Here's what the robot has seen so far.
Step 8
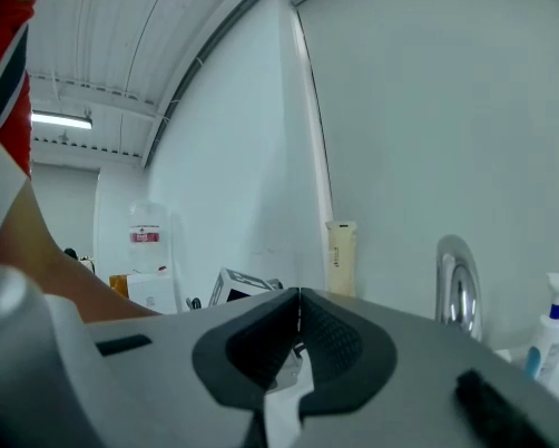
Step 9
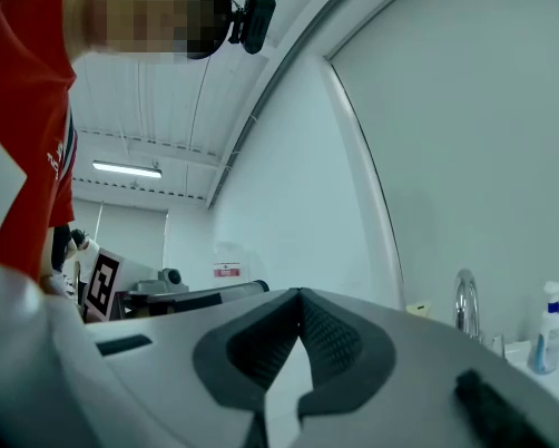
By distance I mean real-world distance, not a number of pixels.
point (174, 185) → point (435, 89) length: 4.19 metres
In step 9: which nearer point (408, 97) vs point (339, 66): point (408, 97)
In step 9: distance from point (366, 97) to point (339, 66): 0.46 metres
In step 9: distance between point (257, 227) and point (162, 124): 1.99 metres
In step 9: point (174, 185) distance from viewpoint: 3.36 metres
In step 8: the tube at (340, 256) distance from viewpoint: 0.22 metres
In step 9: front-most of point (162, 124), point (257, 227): point (257, 227)
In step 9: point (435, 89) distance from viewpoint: 0.36 metres
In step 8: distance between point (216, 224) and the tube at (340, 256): 0.54 metres
